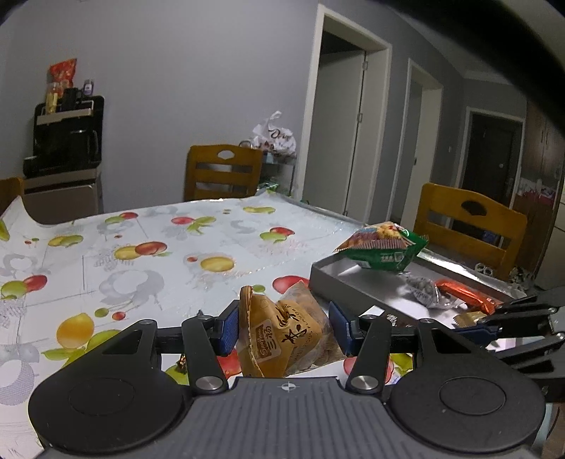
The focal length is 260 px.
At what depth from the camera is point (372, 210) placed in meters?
2.683

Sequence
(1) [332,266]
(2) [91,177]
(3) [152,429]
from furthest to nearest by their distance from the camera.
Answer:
1. (2) [91,177]
2. (1) [332,266]
3. (3) [152,429]

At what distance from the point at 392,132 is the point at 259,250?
2497mm

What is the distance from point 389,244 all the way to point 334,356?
0.808 feet

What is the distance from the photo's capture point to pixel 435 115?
2898 millimetres

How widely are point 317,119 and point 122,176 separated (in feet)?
7.289

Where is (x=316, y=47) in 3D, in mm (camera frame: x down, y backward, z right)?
(-1447, -1571, 204)

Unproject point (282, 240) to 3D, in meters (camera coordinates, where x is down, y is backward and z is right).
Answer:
(-0.004, -0.536, -0.014)

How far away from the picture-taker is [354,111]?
2419 millimetres

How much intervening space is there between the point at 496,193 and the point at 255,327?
4.442 metres

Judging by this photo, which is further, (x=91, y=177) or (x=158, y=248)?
(x=91, y=177)

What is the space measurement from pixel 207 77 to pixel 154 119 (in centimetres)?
39.6

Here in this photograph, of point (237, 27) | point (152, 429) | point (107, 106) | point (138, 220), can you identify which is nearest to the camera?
point (152, 429)

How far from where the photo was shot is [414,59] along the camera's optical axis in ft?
7.225

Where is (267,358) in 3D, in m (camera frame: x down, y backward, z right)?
(0.052, -0.112, -0.010)

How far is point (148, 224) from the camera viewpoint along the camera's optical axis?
534mm

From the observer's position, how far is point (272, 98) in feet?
5.088

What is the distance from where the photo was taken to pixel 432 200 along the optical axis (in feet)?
2.799

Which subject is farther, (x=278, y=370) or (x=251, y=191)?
(x=251, y=191)

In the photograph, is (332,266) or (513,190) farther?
(513,190)

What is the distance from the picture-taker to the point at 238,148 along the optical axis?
138.6 centimetres

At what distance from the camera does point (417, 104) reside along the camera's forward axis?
292.0cm

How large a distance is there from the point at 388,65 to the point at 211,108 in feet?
6.004
